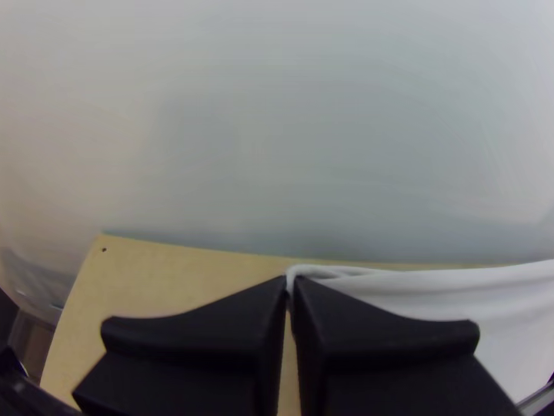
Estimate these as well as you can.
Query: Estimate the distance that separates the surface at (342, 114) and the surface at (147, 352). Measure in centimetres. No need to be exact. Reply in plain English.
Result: The actual distance between the surface at (342, 114) and the surface at (147, 352) is close to 28 cm.
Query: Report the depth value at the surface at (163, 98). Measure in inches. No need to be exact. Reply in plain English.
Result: The z-distance from the camera to the surface at (163, 98) is 10 in.
